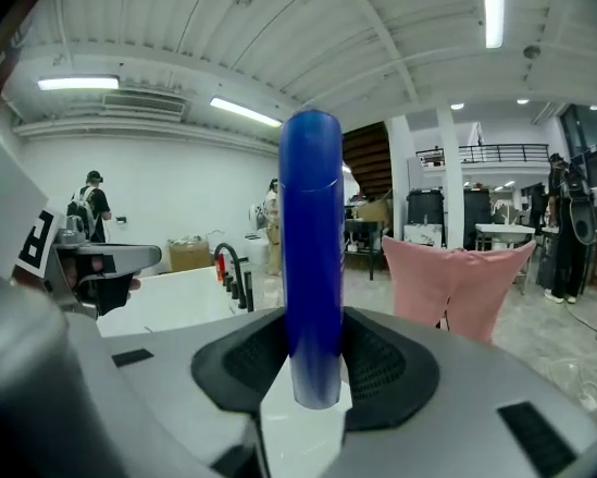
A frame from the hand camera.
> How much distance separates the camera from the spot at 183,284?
About 118 centimetres.
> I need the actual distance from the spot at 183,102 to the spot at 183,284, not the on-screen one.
About 263 centimetres.
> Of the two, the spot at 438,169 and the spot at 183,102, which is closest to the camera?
The spot at 183,102.
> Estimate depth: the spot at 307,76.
About 169 centimetres.
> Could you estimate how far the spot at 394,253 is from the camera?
About 63 centimetres.
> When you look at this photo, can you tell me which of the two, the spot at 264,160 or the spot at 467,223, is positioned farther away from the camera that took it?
The spot at 264,160.
